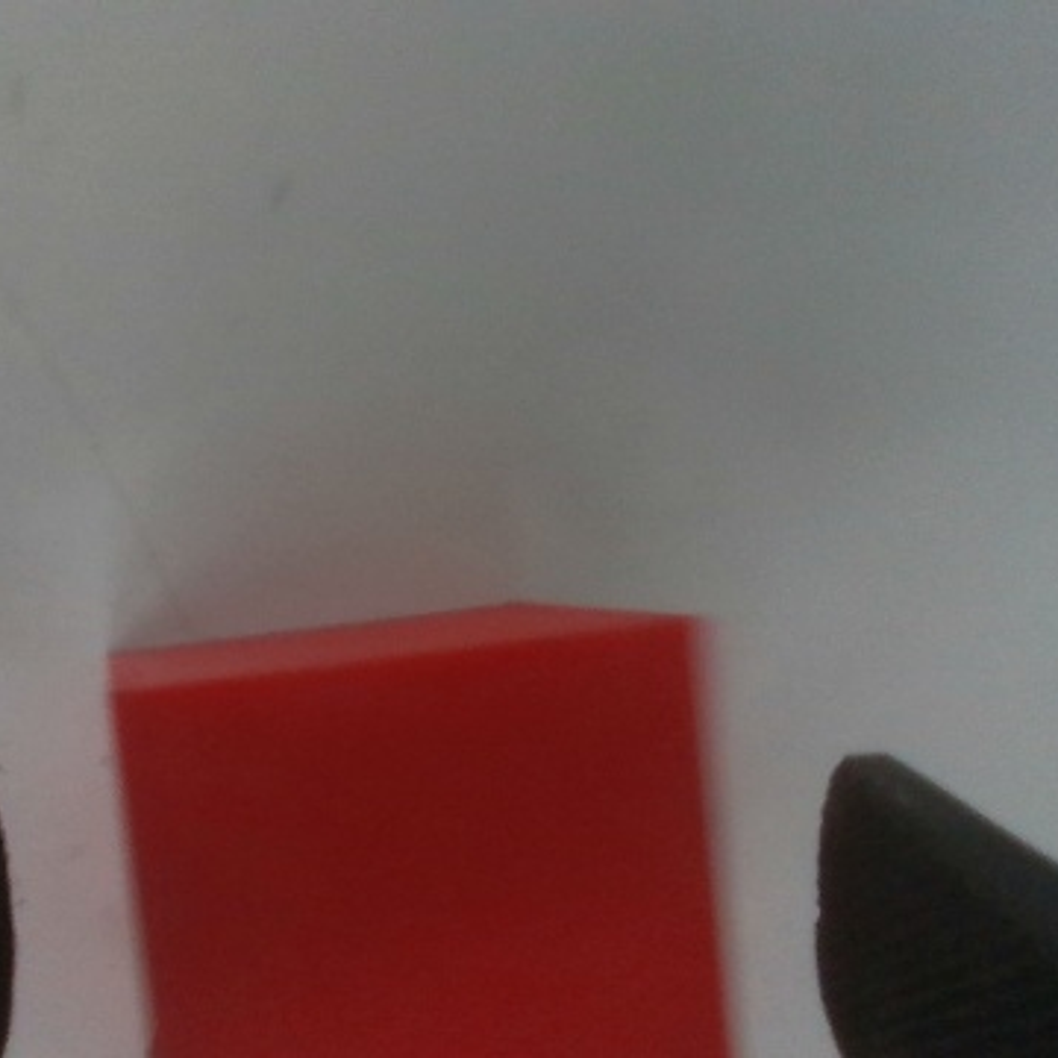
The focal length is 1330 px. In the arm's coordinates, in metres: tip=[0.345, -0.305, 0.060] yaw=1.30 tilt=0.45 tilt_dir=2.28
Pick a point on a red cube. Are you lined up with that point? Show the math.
Red cube: pixel (427, 839)
Where the gripper would land: (410, 876)
Gap right in the image ≈ 0.001 m
Gap up in the image ≈ 0.003 m
Image right, in the arm's axes = (cos(yaw), sin(yaw)) = (cos(1.30), sin(1.30)) = (0.267, 0.964)
Image up, in the arm's axes = (-sin(yaw), cos(yaw)) = (-0.964, 0.267)
Move = gap right × image right + gap up × image up = 0.001 × (0.267, 0.964) + 0.003 × (-0.964, 0.267) = (-0.003, 0.002) m
New position = tip + move = (0.345, -0.305) + (-0.003, 0.002) = (0.342, -0.303) m
Length of the move = √((-0.003)² + 0.002²) = 0.004 m
Lined up (within 0.02 m)? 0.004 < 0.02, so yes
